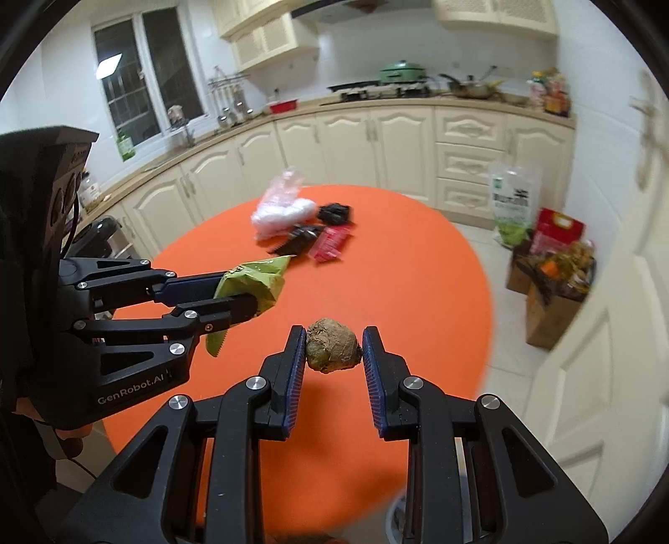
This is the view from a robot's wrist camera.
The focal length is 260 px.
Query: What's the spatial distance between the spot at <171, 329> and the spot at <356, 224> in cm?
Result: 30.5
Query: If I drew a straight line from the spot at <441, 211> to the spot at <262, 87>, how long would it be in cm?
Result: 216.5
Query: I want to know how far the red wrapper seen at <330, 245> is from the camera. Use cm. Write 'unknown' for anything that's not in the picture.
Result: 32.4
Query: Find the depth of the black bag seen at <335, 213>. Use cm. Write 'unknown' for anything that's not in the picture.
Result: 36.5
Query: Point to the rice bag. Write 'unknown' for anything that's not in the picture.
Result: <512, 201>
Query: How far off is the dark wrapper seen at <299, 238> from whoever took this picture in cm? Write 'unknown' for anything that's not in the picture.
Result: 33.6
